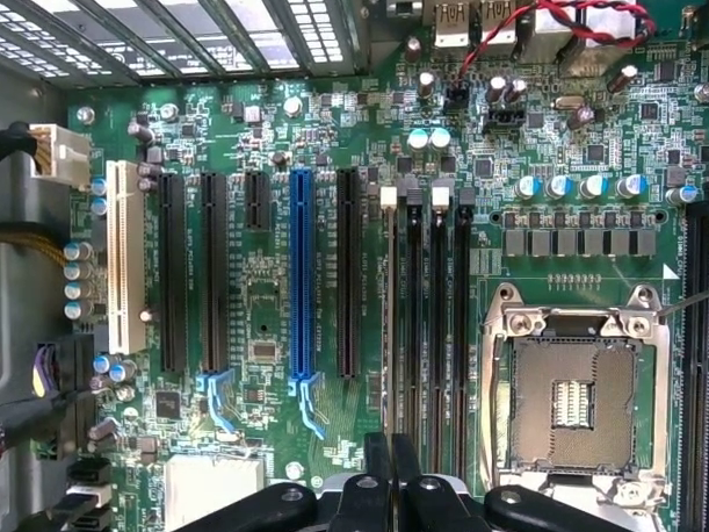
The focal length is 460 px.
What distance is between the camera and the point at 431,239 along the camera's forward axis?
0.197m

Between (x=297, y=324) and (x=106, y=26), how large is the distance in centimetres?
13.3

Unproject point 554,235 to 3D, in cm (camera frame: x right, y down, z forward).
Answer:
(8.3, -1.3, 19.1)

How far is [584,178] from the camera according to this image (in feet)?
0.630

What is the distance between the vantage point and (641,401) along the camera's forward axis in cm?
19.1

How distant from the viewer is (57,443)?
0.193 m

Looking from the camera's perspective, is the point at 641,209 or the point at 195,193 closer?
the point at 641,209

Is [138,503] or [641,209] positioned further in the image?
[138,503]

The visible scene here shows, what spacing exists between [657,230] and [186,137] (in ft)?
0.689

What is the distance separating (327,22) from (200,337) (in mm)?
143

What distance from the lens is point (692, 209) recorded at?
18.4cm

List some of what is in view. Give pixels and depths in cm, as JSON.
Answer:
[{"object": "open CPU socket", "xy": [571, 392], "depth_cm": 19.3}]

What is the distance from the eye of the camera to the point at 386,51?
200mm

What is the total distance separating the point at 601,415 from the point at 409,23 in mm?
183

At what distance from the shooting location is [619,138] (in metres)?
0.191

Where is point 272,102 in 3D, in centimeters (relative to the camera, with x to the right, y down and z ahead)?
(-3.7, -7.4, 20.7)

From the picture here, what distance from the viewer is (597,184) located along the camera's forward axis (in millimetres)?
185
